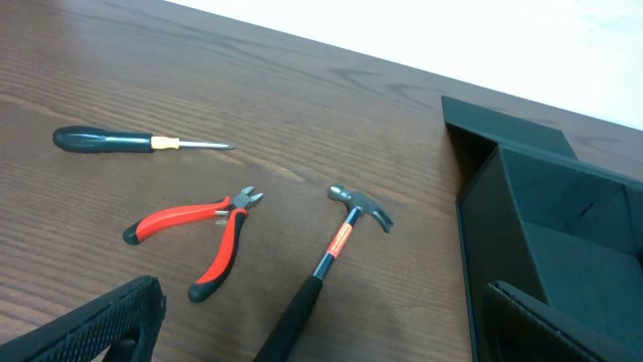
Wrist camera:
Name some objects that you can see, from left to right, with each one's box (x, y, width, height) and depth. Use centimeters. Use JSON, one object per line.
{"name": "dark green screwdriver", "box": [53, 126, 180, 27], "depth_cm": 27.9}
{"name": "red pliers", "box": [123, 186, 140, 117], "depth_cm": 27.0}
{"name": "black hammer", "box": [254, 184, 140, 178], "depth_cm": 21.3}
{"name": "dark green box", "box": [442, 97, 201, 265], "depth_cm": 34.2}

